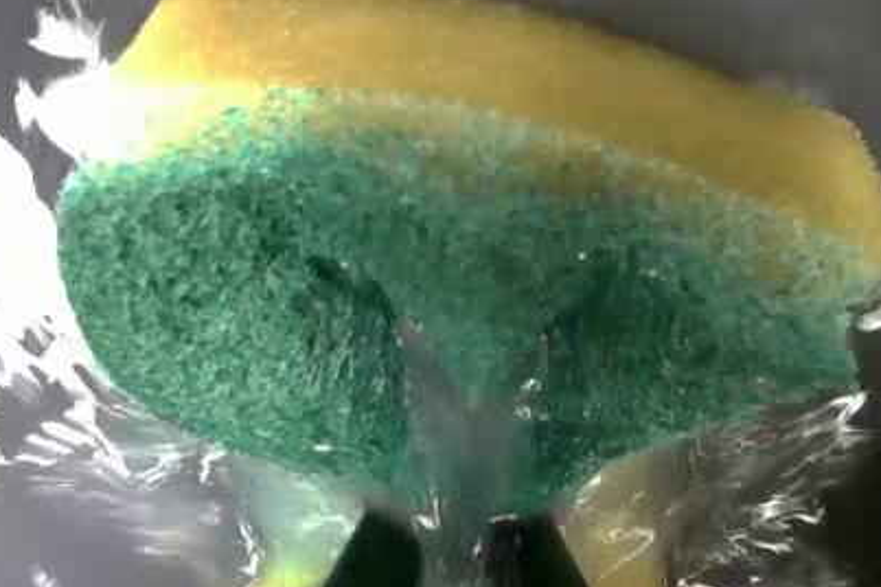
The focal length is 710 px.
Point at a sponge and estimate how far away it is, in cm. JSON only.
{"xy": [461, 277], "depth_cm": 7.3}
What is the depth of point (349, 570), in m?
0.067
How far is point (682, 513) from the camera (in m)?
0.105
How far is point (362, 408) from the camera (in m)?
0.081
